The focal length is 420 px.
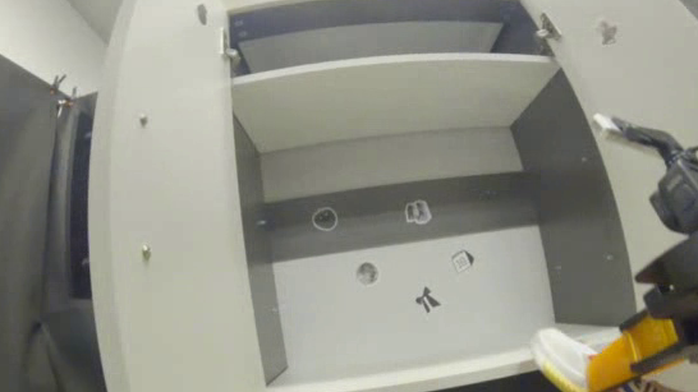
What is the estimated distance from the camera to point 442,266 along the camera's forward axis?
69.8cm

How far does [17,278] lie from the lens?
29.44 inches

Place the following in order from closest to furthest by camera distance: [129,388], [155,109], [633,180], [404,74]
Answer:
[129,388] < [155,109] < [633,180] < [404,74]

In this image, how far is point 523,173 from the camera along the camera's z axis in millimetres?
750

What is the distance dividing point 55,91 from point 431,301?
57.54 inches

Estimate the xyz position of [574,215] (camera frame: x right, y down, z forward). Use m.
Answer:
(0.359, 0.016, 0.585)

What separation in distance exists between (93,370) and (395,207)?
2.647 ft

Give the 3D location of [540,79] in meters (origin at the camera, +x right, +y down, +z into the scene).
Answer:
(0.306, -0.233, 0.599)

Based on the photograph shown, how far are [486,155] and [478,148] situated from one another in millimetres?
21

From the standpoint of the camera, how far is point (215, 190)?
41.8cm

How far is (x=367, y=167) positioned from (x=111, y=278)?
62.4 cm

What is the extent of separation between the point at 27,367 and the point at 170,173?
0.850 metres

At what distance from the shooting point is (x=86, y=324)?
783 mm

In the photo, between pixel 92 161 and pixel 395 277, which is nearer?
pixel 92 161

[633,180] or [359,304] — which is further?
[359,304]

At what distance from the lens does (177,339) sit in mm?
242

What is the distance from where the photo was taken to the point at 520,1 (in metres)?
0.608

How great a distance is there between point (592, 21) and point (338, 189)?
1.800ft

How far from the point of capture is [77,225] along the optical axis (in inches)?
30.46

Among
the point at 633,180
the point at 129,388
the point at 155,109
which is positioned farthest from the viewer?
the point at 633,180

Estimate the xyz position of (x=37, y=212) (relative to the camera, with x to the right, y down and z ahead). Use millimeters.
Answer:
(-833, -7, 878)

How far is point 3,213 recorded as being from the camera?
2.527ft

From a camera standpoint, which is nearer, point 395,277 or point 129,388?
point 129,388
